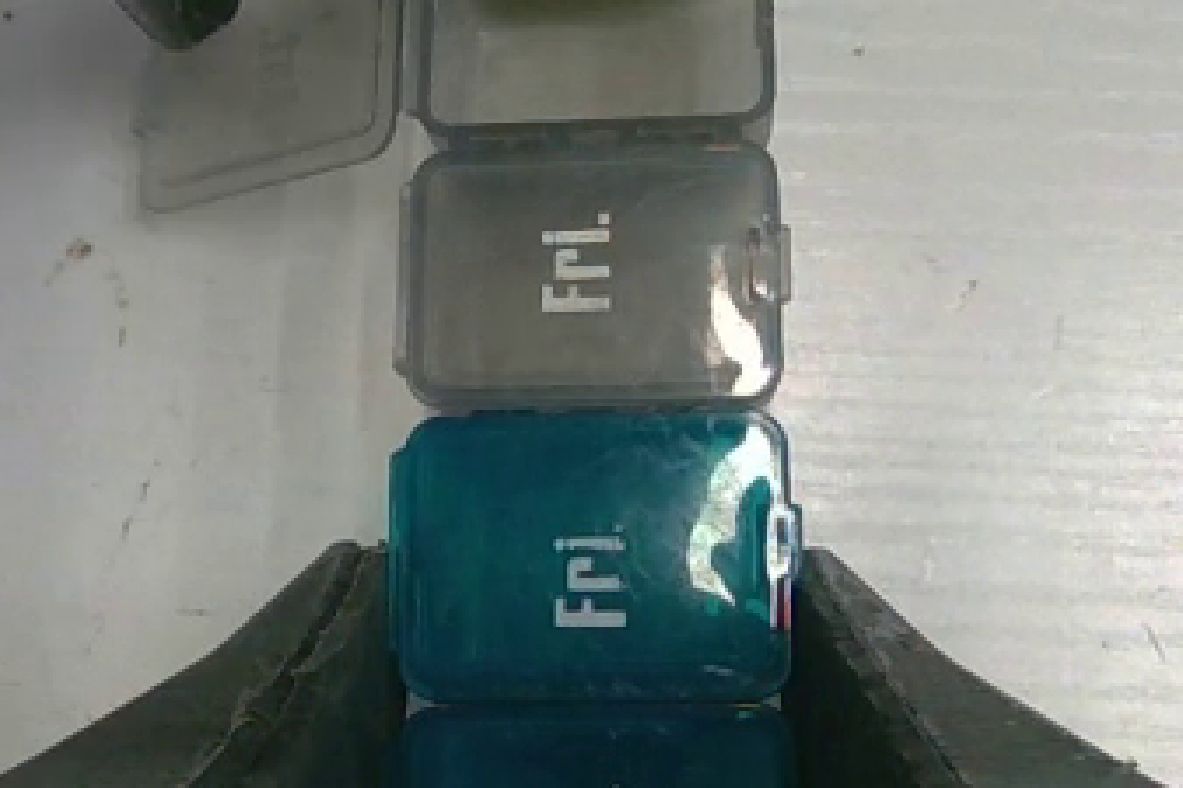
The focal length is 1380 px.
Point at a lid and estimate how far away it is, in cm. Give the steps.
Location: (614, 271)
Edge pixels: (402, 281), (790, 273)
Apparent size = sqrt((790 - 402)**2 + (281 - 273)**2) = 388 px
True size ~ 4.0 cm
Distance from the camera = focal length * true size / apparent size = 1380 * 4.0 / 388 = 14.2 cm
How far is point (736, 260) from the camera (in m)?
0.139
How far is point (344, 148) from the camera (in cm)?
17.0
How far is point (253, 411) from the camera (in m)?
0.163
